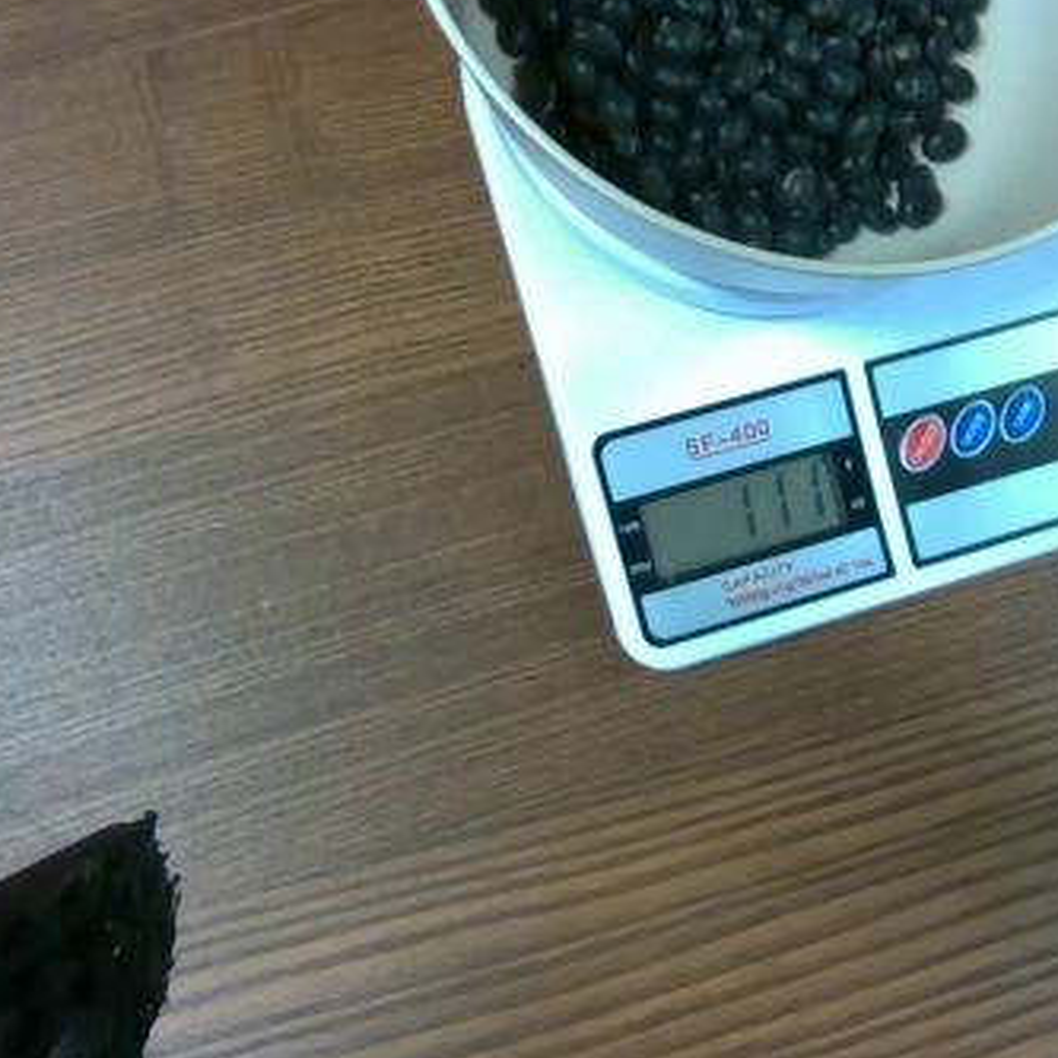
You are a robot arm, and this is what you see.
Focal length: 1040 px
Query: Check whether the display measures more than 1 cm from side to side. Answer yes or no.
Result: yes
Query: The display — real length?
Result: 5.0 cm
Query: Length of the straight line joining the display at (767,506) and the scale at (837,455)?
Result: 2.2 cm
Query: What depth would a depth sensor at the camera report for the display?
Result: 26.3 cm
